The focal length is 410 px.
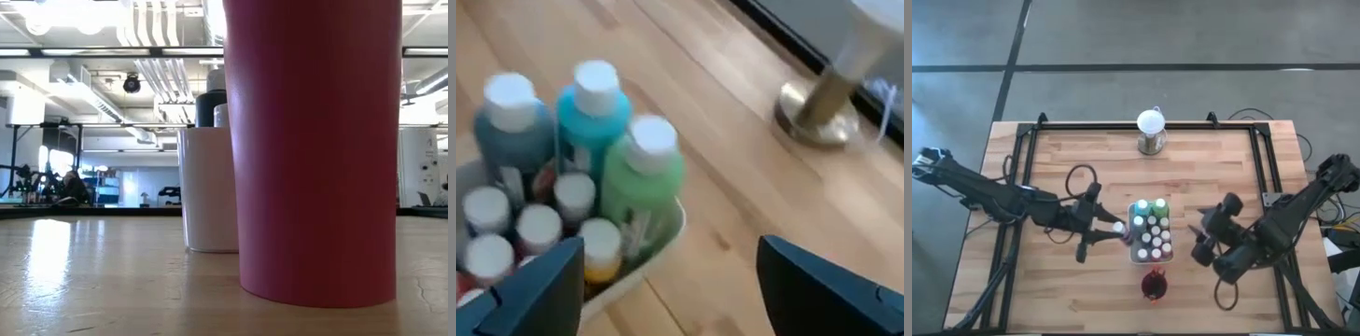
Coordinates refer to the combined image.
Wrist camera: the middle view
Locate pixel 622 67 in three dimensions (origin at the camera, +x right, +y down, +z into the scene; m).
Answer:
(-0.071, -0.123, 0.501)

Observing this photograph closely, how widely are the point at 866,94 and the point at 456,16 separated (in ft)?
1.709

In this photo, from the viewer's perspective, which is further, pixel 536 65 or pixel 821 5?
pixel 821 5

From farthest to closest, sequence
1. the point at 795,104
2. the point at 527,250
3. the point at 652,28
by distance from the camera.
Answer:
the point at 652,28
the point at 795,104
the point at 527,250

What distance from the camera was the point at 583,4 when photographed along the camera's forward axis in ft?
1.822

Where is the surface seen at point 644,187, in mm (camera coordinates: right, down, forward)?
(-21, 11, 239)

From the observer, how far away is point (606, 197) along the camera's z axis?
10.16 inches

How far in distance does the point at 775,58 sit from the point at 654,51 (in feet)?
0.545

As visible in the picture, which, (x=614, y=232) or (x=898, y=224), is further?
(x=898, y=224)

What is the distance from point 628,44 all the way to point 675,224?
0.306m

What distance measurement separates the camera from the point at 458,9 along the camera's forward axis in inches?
19.64

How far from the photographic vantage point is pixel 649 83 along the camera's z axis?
1.624 feet

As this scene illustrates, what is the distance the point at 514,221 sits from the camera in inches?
10.81

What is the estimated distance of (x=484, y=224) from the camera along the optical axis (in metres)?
0.245

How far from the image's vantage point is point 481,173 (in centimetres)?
30.2

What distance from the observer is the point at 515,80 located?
0.758 ft

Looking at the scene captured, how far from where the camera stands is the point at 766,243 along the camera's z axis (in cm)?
10.3

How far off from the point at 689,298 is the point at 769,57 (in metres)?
0.359

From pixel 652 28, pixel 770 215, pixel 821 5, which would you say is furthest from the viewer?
pixel 821 5

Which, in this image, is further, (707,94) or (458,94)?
(707,94)

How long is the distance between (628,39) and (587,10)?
0.247 feet

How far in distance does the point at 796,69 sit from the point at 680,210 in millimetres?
347

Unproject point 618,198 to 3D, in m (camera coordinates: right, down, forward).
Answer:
(-0.038, 0.019, 0.247)
